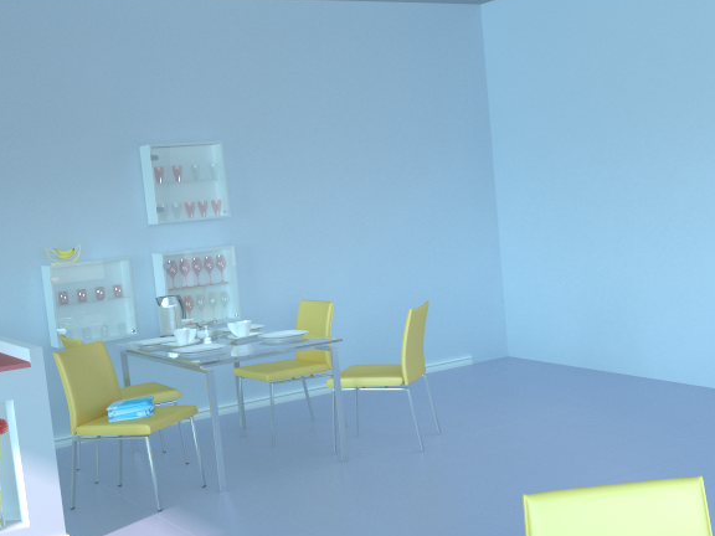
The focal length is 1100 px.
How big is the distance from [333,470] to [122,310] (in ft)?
5.97

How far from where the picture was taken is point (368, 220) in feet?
23.9

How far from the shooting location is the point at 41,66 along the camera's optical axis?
6.23 m

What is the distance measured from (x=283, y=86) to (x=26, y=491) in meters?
3.45

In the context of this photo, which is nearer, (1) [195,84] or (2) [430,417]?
(2) [430,417]

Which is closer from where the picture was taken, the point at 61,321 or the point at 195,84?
the point at 61,321

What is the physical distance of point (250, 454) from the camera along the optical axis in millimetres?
5632

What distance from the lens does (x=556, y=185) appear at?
7.18 metres

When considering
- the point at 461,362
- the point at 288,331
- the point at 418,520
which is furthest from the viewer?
the point at 461,362

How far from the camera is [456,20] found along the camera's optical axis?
25.0 ft

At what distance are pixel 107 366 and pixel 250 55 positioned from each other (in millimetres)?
2481

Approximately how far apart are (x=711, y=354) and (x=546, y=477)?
191 cm

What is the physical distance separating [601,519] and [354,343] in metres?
5.26

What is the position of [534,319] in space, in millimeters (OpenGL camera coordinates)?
(1228, -357, -7569)

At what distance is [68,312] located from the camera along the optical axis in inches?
242

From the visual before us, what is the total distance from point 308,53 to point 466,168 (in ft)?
4.59

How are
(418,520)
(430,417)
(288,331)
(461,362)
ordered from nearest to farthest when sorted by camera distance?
(418,520), (288,331), (430,417), (461,362)

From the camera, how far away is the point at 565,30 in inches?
273

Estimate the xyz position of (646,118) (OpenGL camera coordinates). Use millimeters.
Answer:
(1687, 876, -6359)

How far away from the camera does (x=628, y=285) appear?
6.65m

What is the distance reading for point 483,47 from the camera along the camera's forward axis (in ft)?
25.4

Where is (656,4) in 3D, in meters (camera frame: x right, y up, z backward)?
(1.71, 1.52, -6.26)

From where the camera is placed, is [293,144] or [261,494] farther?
[293,144]
